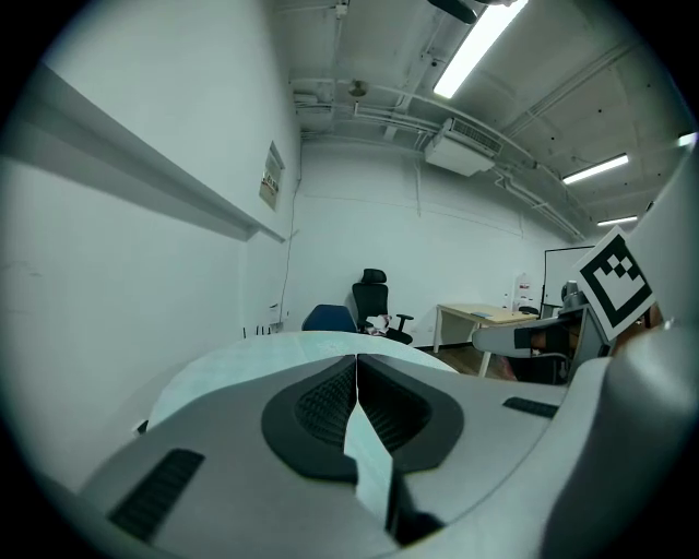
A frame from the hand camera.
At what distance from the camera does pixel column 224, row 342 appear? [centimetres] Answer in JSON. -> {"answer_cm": 96.2}
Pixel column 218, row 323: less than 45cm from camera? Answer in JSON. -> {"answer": false}
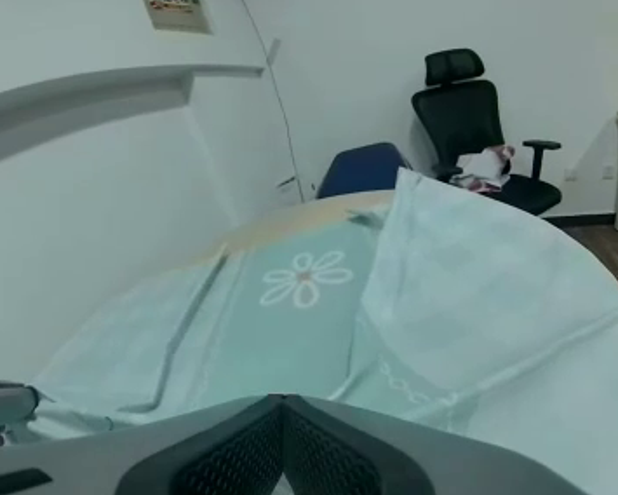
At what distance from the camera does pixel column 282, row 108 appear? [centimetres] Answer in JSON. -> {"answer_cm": 172.2}
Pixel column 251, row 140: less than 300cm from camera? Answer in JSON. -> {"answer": true}
